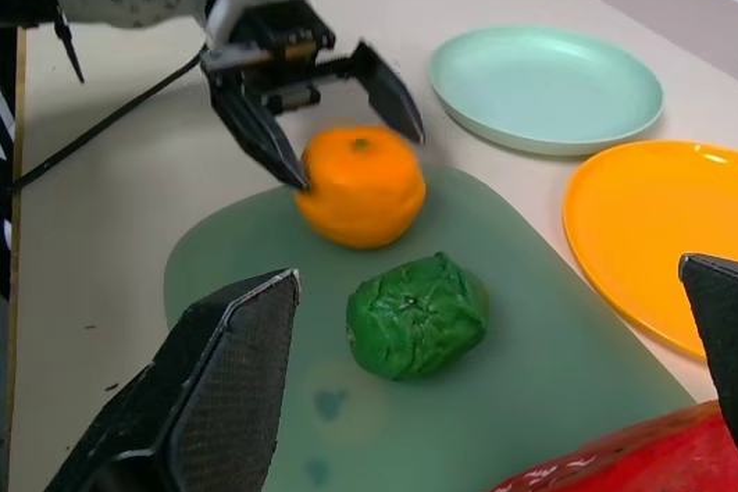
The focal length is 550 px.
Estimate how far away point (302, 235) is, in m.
0.323
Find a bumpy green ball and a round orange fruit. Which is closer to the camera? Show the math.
Bumpy green ball: at (419, 316), depth ≈ 23.9 cm
Round orange fruit: at (363, 200), depth ≈ 28.5 cm
Depths: 23.9 < 28.5
Closer: bumpy green ball
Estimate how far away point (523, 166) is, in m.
0.399
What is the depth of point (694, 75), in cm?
54.5
